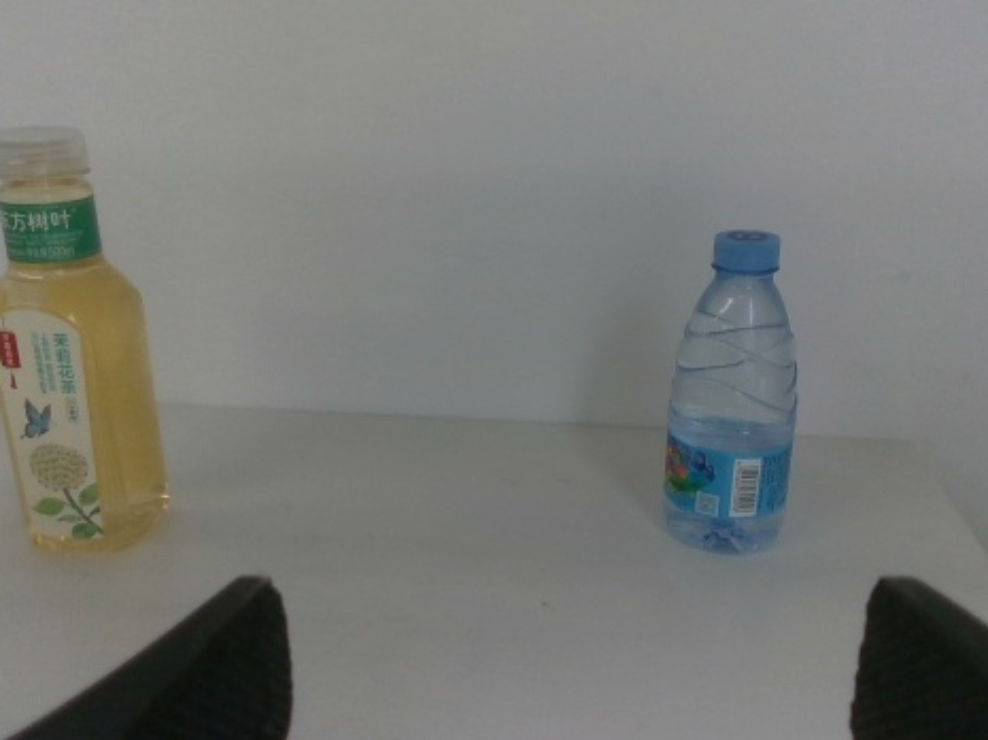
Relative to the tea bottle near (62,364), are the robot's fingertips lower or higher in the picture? lower
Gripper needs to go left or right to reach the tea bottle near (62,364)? left
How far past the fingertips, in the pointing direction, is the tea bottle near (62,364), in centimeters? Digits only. 32.0
